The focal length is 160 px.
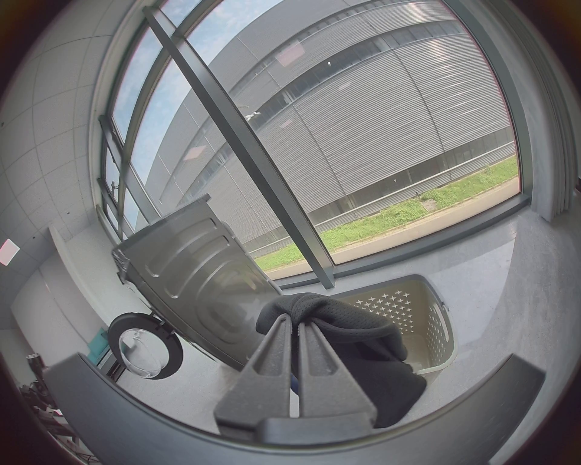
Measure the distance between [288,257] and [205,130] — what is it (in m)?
1.02

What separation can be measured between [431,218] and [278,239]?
3.138 feet

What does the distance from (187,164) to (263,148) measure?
65.3 cm

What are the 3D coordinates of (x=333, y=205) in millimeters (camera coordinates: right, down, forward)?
(237, -149, 850)

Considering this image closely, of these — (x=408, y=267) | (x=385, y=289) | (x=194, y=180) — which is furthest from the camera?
(x=194, y=180)

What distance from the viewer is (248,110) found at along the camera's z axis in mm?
696

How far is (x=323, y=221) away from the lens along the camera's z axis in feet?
3.03

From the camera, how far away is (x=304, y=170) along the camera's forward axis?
0.80m

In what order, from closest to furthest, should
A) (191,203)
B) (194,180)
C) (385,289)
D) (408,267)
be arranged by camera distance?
(385,289) < (191,203) < (408,267) < (194,180)

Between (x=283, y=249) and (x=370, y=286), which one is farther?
(x=283, y=249)

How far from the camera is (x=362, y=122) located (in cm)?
58.7

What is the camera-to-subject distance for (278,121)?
696mm

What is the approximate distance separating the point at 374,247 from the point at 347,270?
21.7 cm

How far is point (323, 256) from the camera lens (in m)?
0.94

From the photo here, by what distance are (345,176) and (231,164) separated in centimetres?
65.4

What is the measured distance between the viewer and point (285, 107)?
64.6 centimetres

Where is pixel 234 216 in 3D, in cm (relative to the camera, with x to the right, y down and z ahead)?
(-40.4, -11.1, 109.9)

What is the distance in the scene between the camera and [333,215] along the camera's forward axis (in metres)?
0.88

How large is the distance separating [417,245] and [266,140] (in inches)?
40.01

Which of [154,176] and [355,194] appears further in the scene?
[154,176]

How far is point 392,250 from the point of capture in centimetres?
82.7

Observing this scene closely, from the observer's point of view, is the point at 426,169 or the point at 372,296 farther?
the point at 426,169

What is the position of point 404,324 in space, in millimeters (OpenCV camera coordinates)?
(392, 318, 417)
